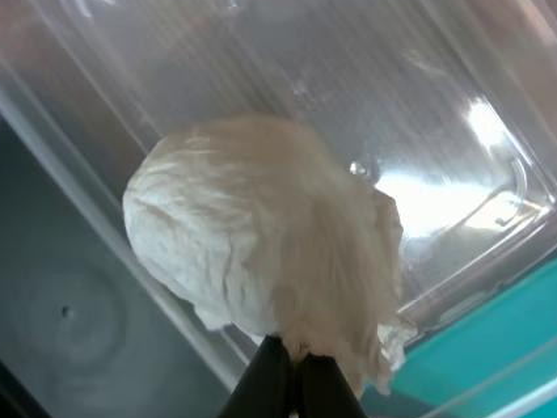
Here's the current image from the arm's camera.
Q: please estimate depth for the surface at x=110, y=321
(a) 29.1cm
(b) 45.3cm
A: (a)
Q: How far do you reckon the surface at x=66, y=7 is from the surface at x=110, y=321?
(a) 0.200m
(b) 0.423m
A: (a)
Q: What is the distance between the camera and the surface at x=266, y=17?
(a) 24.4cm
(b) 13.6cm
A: (a)
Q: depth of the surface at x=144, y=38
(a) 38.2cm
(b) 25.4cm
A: (b)
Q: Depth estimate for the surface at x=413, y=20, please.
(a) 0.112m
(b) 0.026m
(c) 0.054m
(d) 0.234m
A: (d)
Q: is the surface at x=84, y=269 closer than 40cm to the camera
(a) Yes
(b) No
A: (a)
